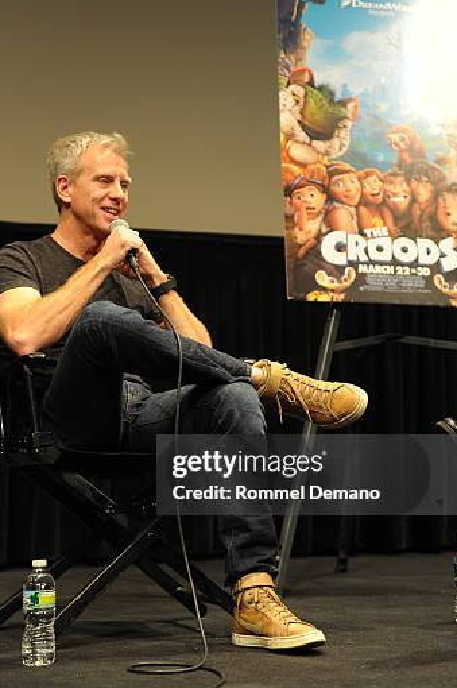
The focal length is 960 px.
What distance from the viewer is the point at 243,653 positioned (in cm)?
193

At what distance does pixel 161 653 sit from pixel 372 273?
56.9 inches

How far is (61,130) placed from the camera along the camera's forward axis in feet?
12.8

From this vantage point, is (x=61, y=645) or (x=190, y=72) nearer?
(x=61, y=645)

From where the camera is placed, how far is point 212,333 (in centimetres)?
404

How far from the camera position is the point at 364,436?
166 inches

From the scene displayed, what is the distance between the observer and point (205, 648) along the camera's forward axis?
1.83 m

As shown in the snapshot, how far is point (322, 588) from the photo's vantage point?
3.08 m

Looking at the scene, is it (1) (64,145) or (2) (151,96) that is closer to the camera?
(1) (64,145)

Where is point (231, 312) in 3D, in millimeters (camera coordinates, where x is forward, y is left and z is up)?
(4081, -11, 135)

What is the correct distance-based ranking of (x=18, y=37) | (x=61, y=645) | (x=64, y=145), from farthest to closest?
(x=18, y=37) > (x=64, y=145) > (x=61, y=645)

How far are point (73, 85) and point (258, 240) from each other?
1.00 m

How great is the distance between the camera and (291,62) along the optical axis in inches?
117

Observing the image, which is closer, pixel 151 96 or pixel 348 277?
pixel 348 277

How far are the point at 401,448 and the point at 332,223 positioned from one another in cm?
158

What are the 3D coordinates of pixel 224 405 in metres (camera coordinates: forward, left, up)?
(2.01, 0.01, -0.13)

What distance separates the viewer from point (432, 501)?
4.20 meters

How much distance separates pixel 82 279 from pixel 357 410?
69 centimetres

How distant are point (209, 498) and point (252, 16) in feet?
8.65

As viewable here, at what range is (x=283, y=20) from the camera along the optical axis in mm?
2975

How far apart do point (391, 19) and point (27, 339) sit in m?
1.73

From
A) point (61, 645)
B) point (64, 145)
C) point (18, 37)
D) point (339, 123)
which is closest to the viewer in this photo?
point (61, 645)

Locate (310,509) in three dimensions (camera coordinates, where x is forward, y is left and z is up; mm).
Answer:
(4106, -352, -706)
